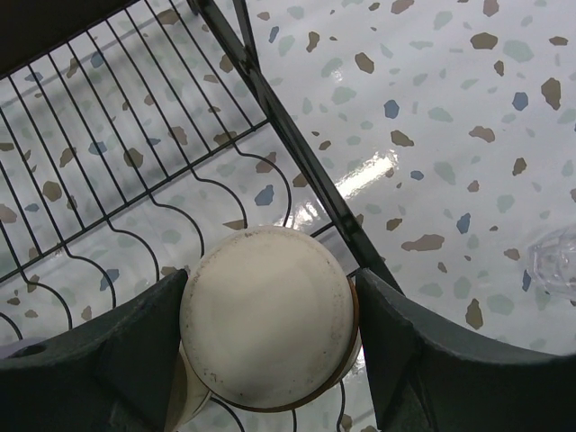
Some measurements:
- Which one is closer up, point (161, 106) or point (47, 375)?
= point (47, 375)
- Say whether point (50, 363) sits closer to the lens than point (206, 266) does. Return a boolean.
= True
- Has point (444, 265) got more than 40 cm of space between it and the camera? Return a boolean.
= False
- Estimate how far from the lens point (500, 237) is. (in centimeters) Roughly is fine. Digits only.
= 25
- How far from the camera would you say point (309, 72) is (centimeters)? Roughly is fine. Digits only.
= 29
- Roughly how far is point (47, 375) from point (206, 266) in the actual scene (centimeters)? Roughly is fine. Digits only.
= 7
